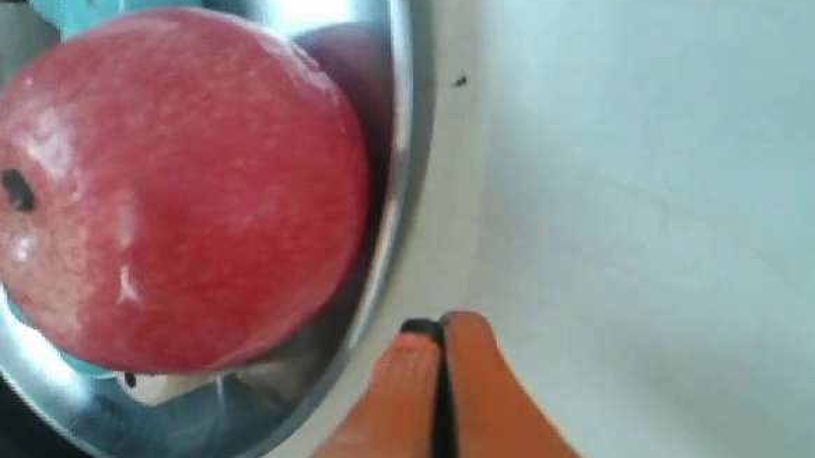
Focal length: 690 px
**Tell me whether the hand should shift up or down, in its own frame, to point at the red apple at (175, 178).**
Up.

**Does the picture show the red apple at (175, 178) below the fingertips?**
No.

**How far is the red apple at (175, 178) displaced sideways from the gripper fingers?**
Left 4.6 centimetres.

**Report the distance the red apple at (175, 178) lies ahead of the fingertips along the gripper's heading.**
Approx. 1.1 centimetres.

